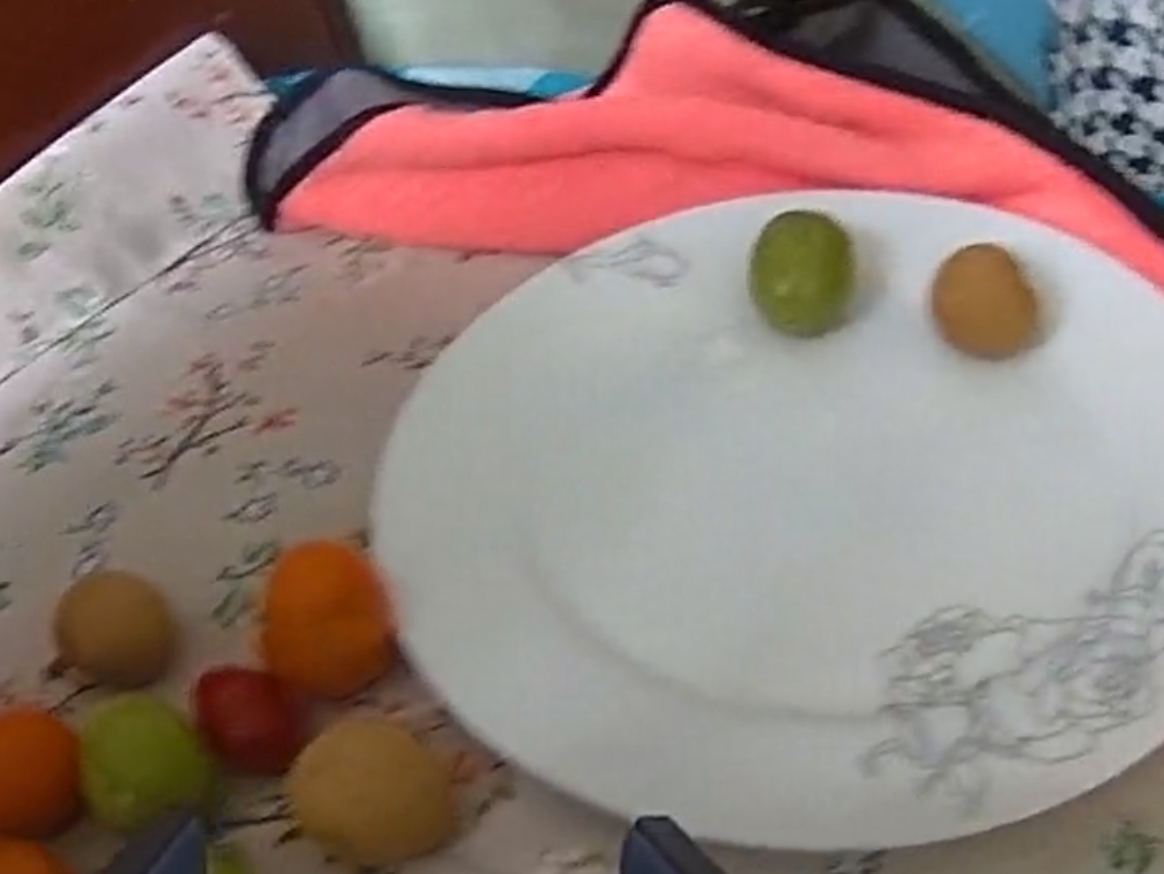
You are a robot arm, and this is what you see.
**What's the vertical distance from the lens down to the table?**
It's 19.4 cm up.

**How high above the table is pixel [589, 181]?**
Its height is 2.0 cm.

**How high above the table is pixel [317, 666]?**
It's 1.9 cm up.

